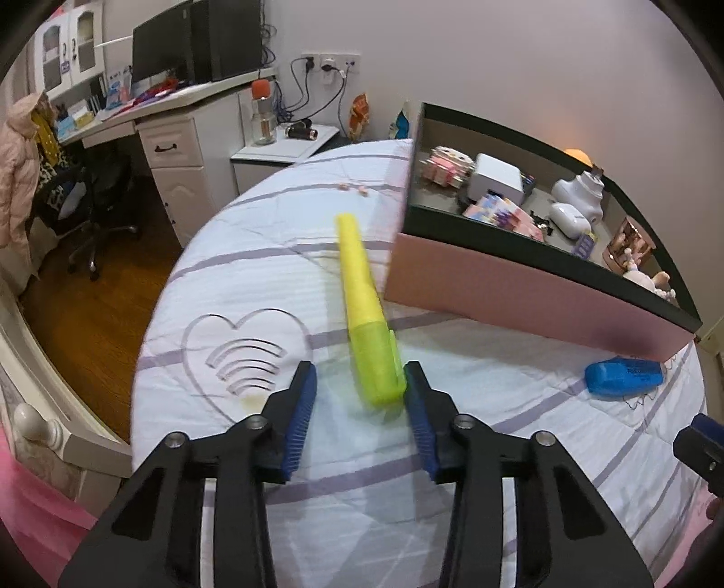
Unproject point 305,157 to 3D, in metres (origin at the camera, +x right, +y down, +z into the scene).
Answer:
(-0.169, -0.479, 0.857)

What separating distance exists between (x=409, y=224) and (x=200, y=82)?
43.12 inches

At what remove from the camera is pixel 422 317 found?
14.4 centimetres

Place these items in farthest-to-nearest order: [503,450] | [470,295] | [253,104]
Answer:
[253,104] → [470,295] → [503,450]

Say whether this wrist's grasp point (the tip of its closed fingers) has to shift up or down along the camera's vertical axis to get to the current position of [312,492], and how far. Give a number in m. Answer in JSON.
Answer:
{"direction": "down", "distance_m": 0.041}

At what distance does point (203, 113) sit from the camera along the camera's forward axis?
2.098 ft

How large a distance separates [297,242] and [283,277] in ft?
0.098

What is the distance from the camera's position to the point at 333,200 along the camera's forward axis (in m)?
0.202

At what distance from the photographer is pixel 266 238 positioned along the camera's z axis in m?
0.171

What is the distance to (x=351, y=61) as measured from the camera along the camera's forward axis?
0.810m

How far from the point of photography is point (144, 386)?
10.6 centimetres

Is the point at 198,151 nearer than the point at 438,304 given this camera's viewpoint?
No

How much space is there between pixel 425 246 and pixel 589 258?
0.208 meters

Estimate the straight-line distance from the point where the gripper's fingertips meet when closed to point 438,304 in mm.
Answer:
55

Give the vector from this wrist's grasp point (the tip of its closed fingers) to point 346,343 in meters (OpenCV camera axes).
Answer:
(-0.004, -0.013, 0.000)

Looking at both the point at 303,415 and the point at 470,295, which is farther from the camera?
the point at 470,295

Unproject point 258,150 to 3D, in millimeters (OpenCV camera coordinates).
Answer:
(-359, -546, 888)

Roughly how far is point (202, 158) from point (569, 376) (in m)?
1.004

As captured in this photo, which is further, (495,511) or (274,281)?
(274,281)

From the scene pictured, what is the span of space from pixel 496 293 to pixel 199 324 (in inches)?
5.97

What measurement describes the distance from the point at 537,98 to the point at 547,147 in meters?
0.888

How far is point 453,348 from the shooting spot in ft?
0.438

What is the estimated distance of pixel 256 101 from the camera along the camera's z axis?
0.763m

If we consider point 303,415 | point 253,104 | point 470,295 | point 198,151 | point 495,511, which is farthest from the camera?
point 253,104

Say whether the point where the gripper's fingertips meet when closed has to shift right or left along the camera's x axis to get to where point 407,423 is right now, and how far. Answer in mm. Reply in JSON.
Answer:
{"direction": "right", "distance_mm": 23}

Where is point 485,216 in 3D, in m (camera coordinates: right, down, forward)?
(0.078, -0.048, 0.150)

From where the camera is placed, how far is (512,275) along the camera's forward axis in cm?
11.7
